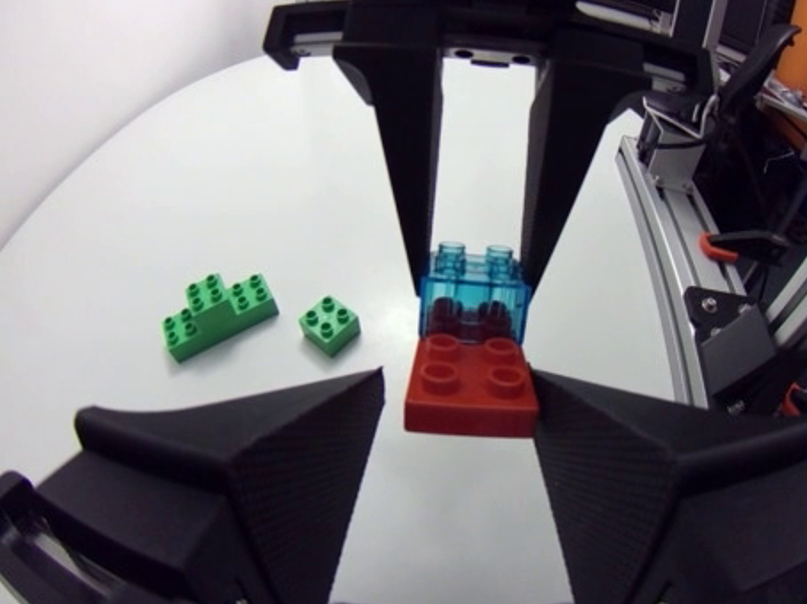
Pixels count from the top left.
Is it wrong to say that the small green brick at (329, 322) sits right of the translucent blue brick at (475, 290) from the camera's point of view?
yes

Would the claim 'the translucent blue brick at (475, 290) sits to the left of the small green brick at (329, 322) from the camera's view' be accurate?
no

